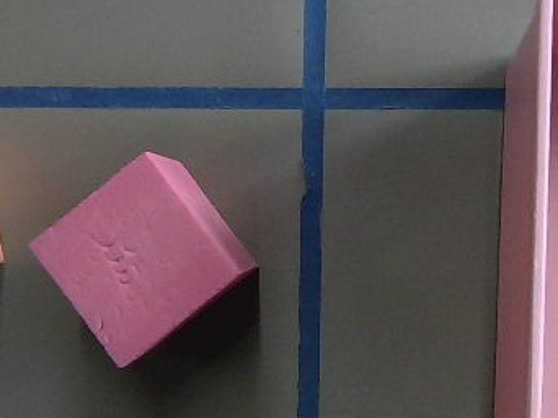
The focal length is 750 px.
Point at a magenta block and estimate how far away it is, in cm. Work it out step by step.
Pixel: (144, 252)
Edges: (95, 191), (189, 317)
Span in pixels = sqrt((189 - 95)^2 + (317 - 191)^2) = 157 px
True span: about 6.2 cm
Depth = focal length * true span / span in pixels = 750 * 6.2 / 157 = 29.6 cm
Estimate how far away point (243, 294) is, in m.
0.351
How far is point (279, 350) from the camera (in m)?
0.350
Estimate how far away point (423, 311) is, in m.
0.346
